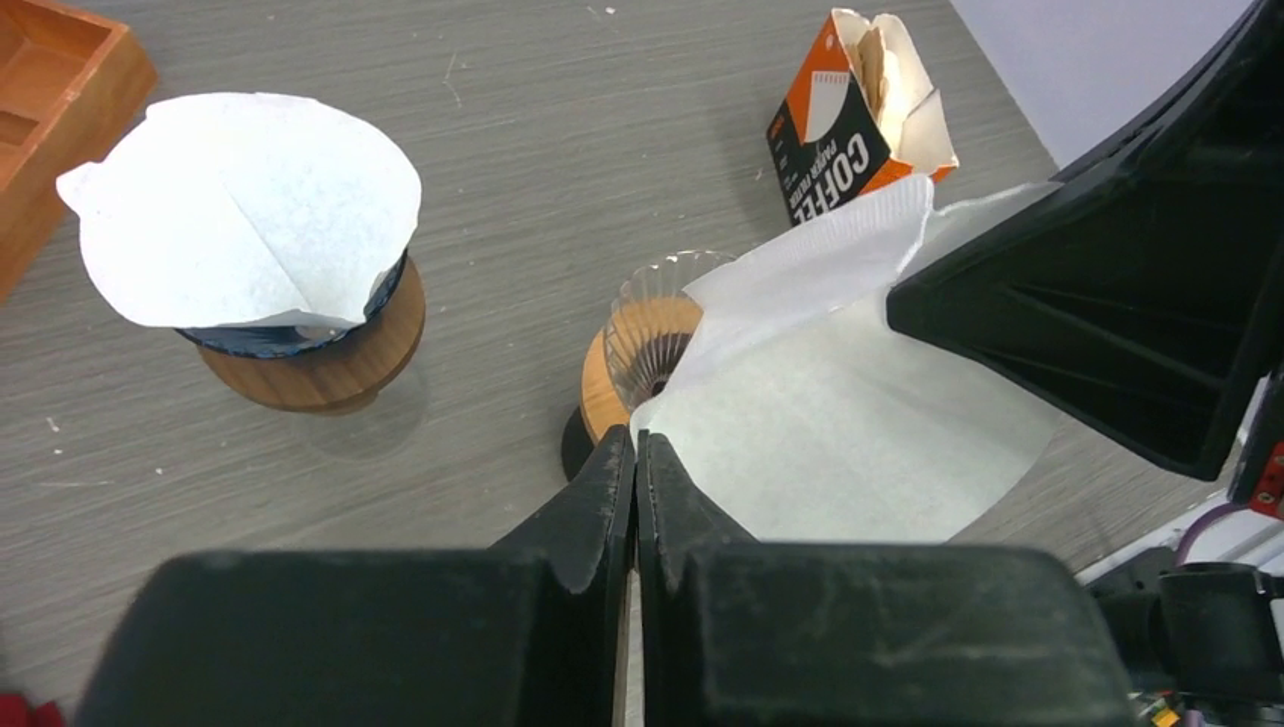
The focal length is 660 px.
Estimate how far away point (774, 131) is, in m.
0.571
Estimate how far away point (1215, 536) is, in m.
0.519
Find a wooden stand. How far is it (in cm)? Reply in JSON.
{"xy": [318, 382], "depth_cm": 28.7}
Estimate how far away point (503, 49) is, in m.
0.560
